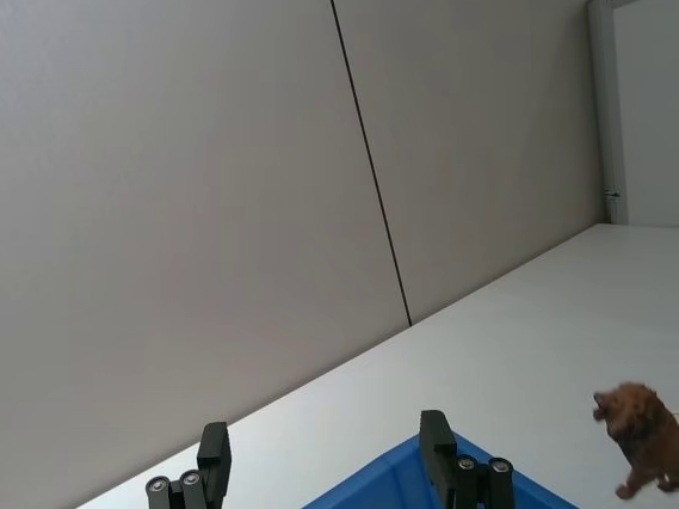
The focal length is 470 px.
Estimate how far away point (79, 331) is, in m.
0.47
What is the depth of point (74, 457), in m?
0.48
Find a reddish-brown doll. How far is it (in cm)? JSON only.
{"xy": [640, 434], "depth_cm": 25.1}
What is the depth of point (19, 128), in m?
0.43
